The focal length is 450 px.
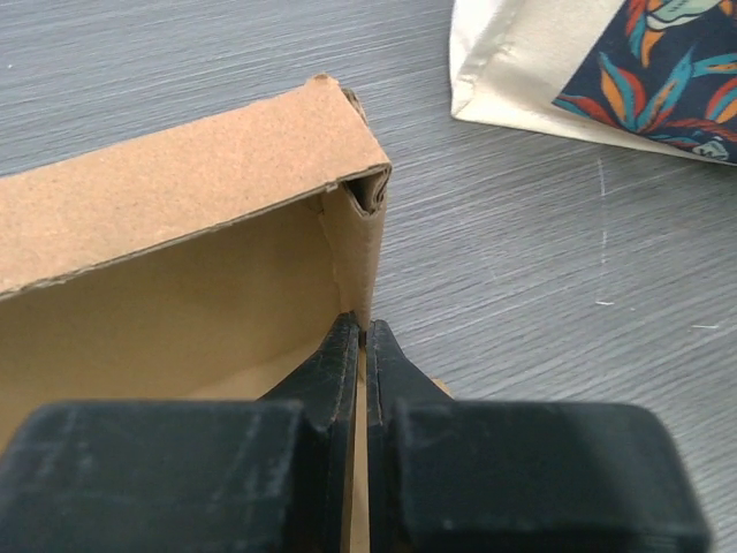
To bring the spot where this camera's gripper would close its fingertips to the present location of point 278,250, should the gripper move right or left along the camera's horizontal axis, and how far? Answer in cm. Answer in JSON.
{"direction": "left", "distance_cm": 3.0}

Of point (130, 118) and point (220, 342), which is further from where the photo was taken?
point (130, 118)

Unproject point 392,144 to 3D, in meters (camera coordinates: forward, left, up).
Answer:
(0.261, -0.013, 0.076)

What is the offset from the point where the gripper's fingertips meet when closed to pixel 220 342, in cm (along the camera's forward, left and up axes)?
(2.9, 5.7, -0.9)

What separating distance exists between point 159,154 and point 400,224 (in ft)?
0.487

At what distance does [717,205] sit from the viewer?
0.809 feet

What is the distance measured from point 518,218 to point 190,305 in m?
0.168

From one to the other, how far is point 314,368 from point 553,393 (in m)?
0.134

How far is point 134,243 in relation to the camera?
0.090 metres

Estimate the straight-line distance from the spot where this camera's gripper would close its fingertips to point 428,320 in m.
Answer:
0.067

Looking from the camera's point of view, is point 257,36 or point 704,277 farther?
point 257,36

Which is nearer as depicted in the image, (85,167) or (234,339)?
(85,167)

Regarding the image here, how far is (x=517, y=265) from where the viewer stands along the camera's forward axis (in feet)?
0.736

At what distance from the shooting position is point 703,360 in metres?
0.203

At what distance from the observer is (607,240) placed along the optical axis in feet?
0.765

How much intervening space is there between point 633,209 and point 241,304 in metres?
0.211

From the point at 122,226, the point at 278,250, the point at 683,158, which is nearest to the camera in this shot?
the point at 122,226

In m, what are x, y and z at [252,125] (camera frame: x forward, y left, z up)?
(0.101, 0.026, 0.034)

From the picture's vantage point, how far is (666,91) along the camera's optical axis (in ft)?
0.733

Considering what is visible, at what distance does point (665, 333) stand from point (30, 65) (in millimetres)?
399

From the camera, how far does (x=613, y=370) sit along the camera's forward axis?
0.200m

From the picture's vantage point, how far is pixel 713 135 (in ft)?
0.752

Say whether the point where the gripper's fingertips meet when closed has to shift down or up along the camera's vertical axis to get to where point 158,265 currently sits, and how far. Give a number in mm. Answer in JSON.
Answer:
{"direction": "up", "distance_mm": 21}

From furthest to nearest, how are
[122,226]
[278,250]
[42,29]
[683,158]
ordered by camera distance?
[42,29], [683,158], [278,250], [122,226]

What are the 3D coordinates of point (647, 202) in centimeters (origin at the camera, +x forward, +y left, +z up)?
(24.6, -15.3, 4.1)

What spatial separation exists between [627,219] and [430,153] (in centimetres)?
11.2

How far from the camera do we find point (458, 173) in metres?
0.252
